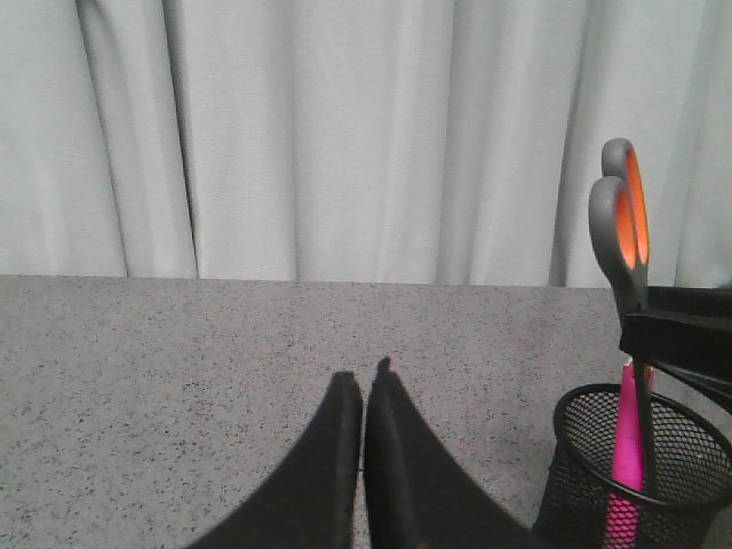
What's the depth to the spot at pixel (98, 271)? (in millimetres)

595 mm

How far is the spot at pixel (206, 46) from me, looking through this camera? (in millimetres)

509 mm

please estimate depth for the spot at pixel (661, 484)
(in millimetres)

313 mm

